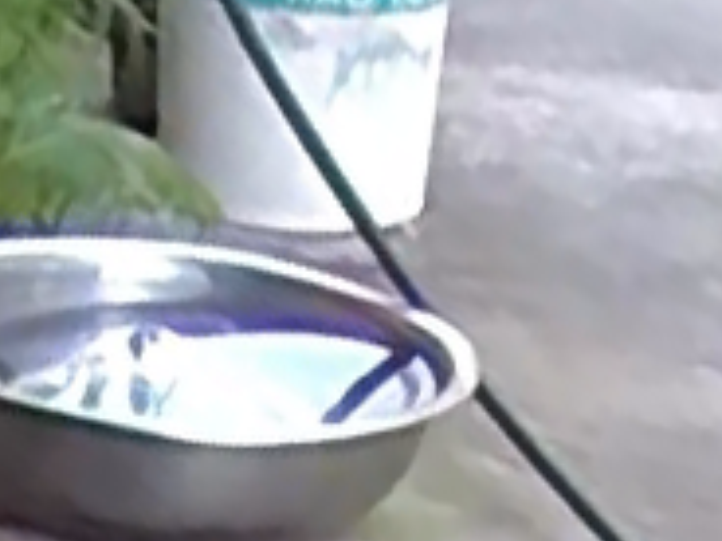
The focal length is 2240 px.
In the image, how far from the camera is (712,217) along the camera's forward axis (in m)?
2.29

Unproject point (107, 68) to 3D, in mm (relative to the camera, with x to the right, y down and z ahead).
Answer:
(-249, -199, 2242)

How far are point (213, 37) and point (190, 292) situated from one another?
58.8cm

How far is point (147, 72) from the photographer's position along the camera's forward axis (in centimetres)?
219.8

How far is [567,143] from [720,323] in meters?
0.56

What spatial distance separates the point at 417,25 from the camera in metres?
2.12

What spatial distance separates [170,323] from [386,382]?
15.1 centimetres

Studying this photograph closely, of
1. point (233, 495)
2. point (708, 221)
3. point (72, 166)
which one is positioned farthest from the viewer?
point (708, 221)

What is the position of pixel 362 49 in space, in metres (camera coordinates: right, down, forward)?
(0.002, -0.209, 2.131)

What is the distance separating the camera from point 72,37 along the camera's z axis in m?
2.19

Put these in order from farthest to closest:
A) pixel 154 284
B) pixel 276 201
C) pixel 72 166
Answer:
pixel 276 201, pixel 72 166, pixel 154 284

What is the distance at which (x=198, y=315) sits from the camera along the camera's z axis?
4.849 ft

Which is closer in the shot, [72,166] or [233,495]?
[233,495]

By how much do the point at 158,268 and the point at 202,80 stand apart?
620 millimetres

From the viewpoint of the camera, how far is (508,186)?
2565 millimetres

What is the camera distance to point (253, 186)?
205.1 cm

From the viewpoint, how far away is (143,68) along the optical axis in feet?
7.22

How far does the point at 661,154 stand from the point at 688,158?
54mm

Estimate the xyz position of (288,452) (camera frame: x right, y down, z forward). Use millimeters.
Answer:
(-40, 102, 1254)

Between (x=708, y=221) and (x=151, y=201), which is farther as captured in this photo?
(x=708, y=221)

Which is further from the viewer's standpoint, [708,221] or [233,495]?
[708,221]

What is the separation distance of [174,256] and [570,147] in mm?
1179

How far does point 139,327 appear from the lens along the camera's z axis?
1.45 metres
